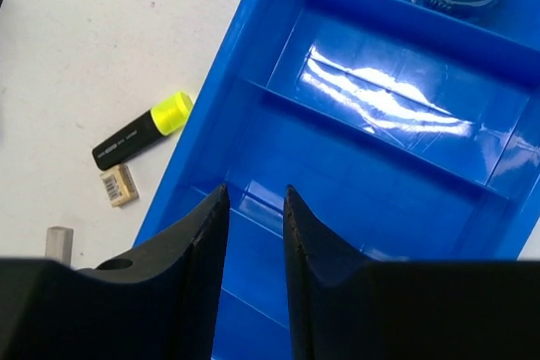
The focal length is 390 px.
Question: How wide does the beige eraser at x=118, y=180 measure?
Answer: roughly 24 mm

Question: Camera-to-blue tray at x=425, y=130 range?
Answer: roughly 284 mm

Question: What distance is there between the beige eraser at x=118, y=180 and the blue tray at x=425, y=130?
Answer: roughly 258 mm

